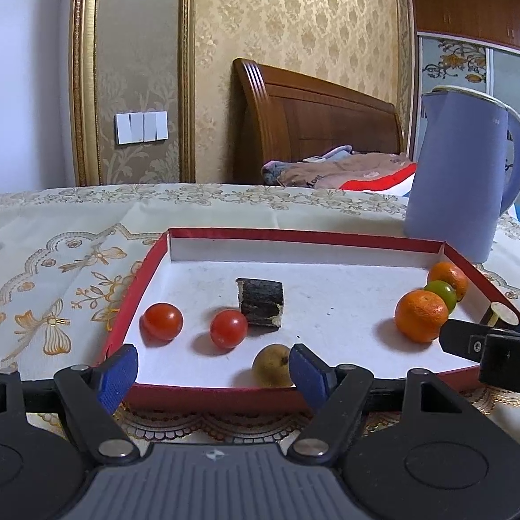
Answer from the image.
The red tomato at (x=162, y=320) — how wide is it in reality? 0.028 m.
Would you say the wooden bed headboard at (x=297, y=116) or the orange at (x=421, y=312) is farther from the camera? The wooden bed headboard.
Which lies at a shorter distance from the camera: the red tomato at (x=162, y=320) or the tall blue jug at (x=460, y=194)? The red tomato.
